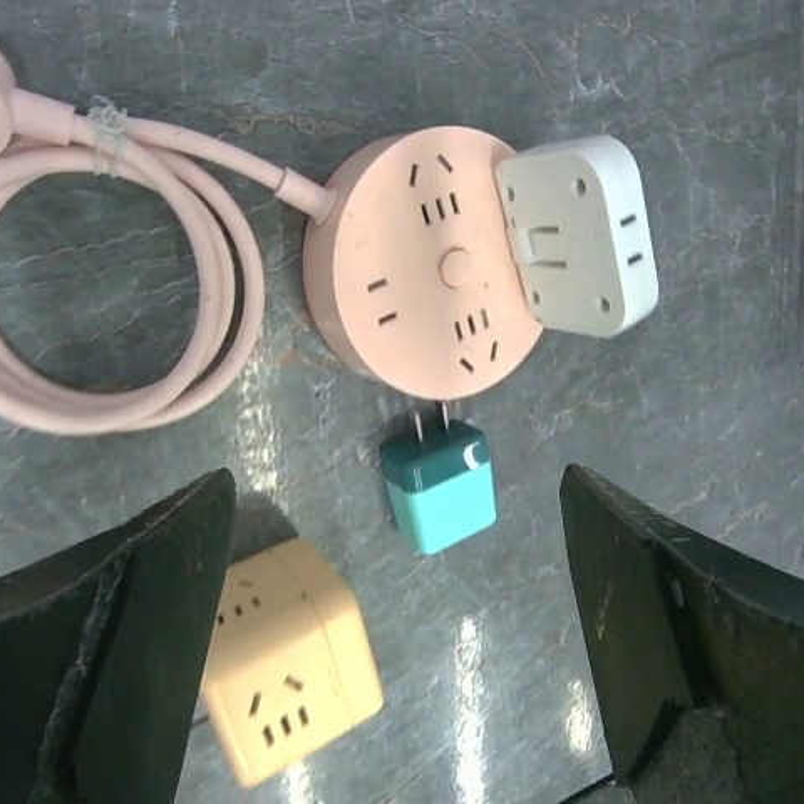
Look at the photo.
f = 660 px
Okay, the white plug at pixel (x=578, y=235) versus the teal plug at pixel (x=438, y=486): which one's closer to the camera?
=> The white plug
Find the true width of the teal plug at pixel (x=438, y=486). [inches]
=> Approx. 1.8 inches
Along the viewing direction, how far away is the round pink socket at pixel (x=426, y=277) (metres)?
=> Approx. 0.240 metres
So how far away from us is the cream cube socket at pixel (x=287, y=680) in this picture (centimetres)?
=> Approx. 21.6 centimetres
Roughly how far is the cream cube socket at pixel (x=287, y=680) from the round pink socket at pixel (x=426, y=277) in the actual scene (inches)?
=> Approx. 5.8 inches
